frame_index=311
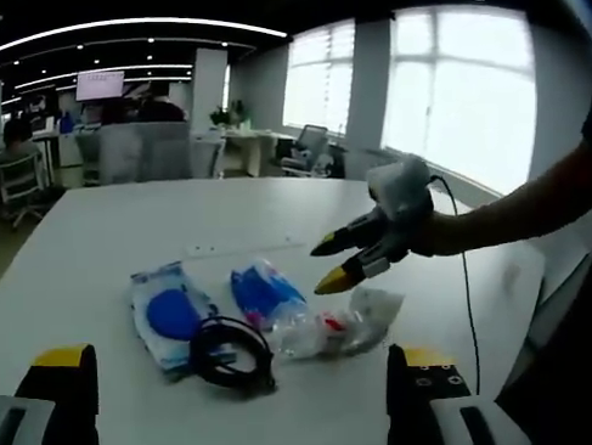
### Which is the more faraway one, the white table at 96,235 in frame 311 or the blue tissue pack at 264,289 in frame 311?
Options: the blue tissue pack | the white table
the white table

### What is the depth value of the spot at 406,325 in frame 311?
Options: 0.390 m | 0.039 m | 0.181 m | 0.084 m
0.390 m

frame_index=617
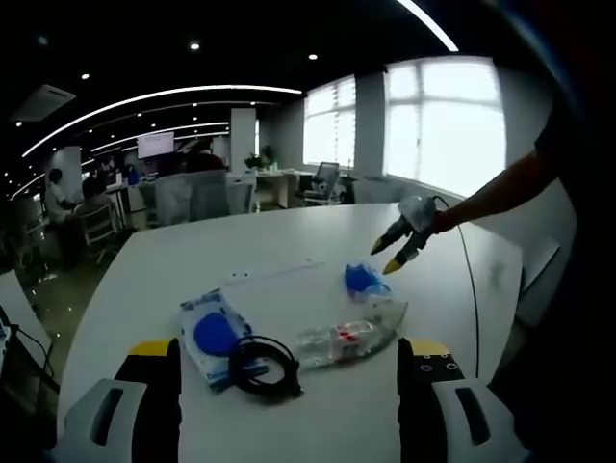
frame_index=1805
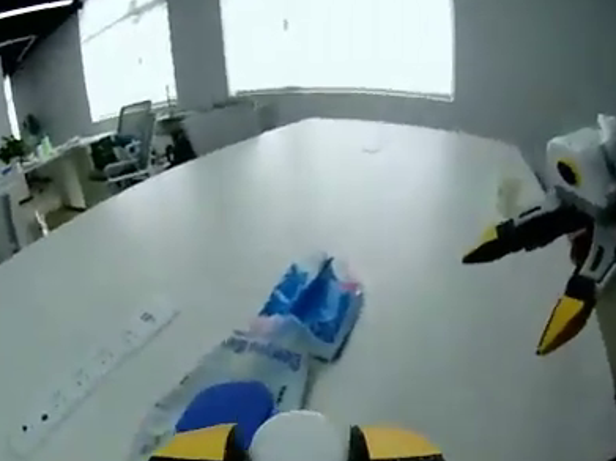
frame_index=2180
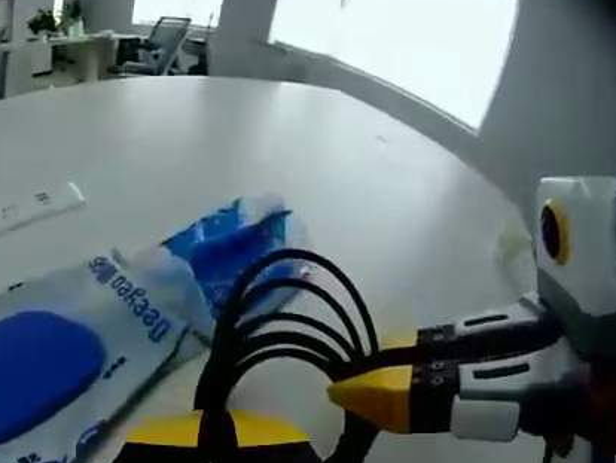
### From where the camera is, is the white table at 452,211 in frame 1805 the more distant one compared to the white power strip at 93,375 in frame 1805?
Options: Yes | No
Yes

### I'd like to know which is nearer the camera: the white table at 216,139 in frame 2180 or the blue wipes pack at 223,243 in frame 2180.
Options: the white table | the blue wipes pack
the blue wipes pack

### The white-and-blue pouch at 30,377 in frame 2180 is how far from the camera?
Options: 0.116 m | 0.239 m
0.116 m

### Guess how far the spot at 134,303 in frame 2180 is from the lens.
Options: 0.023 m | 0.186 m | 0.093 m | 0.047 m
0.186 m

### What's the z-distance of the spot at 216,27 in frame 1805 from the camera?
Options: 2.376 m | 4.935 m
2.376 m

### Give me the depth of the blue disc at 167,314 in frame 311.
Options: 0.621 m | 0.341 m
0.341 m

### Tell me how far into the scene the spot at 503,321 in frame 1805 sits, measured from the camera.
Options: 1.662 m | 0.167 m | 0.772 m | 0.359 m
0.359 m

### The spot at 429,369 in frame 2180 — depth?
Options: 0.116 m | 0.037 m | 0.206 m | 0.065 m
0.116 m

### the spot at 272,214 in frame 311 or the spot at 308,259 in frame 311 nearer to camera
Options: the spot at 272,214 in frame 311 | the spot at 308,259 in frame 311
the spot at 308,259 in frame 311

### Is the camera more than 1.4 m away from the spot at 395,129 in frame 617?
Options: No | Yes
Yes

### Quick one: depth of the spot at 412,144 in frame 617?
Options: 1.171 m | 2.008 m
2.008 m

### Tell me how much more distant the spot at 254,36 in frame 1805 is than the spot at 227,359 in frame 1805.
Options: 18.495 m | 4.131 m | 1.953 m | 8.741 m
1.953 m

